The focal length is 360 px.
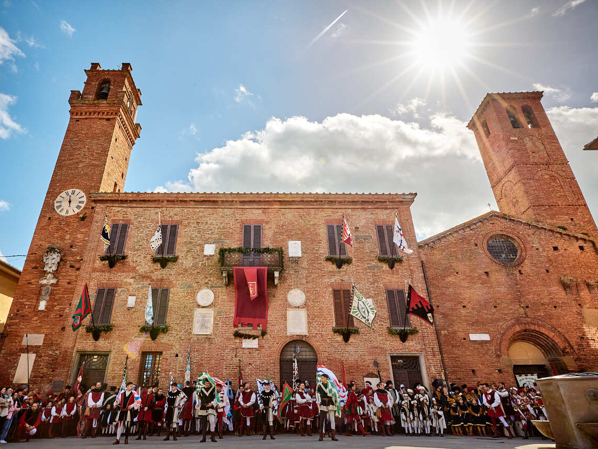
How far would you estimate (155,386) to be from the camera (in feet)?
48.6

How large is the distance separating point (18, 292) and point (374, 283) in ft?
55.2

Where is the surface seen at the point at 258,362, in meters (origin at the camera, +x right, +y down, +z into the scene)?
(-1.75, 6.00, 15.70)

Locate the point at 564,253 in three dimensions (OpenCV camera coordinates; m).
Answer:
(14.11, 1.55, 19.50)

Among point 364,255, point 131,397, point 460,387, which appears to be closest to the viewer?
point 131,397

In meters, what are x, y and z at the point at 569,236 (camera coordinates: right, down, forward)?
(14.76, 0.65, 20.04)

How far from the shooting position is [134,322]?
16.2 metres

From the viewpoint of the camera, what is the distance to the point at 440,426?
43.4 ft

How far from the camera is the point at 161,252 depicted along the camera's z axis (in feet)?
58.9

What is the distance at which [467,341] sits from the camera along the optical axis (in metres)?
16.9

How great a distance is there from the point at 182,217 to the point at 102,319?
19.9 feet

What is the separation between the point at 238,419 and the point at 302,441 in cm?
391

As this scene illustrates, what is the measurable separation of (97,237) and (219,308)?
24.5 feet

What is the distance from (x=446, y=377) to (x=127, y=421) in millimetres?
12743

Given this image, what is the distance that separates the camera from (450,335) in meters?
17.0

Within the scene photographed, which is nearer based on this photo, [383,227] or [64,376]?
[64,376]

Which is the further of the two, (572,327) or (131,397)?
(572,327)

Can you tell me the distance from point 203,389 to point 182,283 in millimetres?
6841

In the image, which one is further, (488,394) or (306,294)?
(306,294)

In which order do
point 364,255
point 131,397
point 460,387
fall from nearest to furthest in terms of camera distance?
point 131,397
point 460,387
point 364,255

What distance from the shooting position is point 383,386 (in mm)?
14521

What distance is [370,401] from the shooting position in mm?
13241

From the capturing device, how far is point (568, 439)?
629cm
